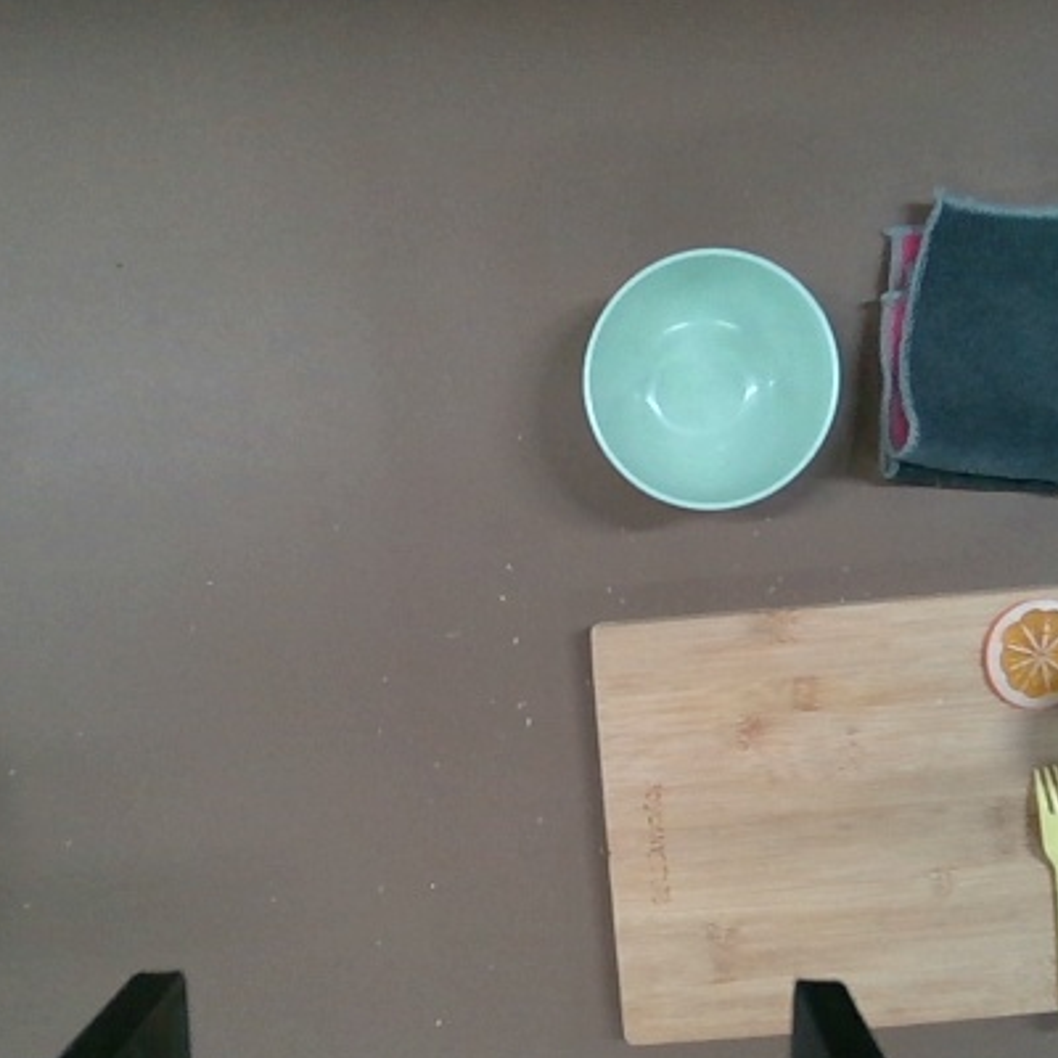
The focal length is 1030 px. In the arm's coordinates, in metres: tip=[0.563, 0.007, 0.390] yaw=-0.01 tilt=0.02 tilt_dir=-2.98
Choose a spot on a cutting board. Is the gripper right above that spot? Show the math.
Cutting board: pixel (821, 813)
Going straight down, the gripper lands at: (556, 656)
Error right in the picture: about 0.140 m
Error up in the picture: about -0.085 m
Picture right, in the arm's axes = (cos(yaw), sin(yaw)) = (cos(-0.01), sin(-0.01)) = (1.000, -0.010)
Picture up, in the arm's axes = (-sin(yaw), cos(yaw)) = (0.010, 1.000)
Move = error right * picture right + error up * picture up = 0.140 * (1.000, -0.010) + (-0.085) * (0.010, 1.000) = (0.139, -0.086) m
Goal = tip + move = (0.563, 0.007) + (0.139, -0.086) = (0.702, -0.079) m
Distance to move = sqrt(0.139^2 + (-0.086)^2) = 0.163 m
Lined up (within 0.02 m)? 0.163 >= 0.02, so no
